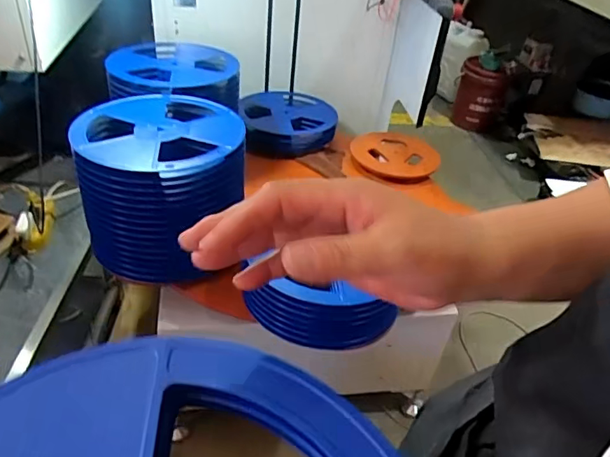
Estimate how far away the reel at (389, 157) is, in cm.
152.8
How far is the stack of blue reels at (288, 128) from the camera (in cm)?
159.3
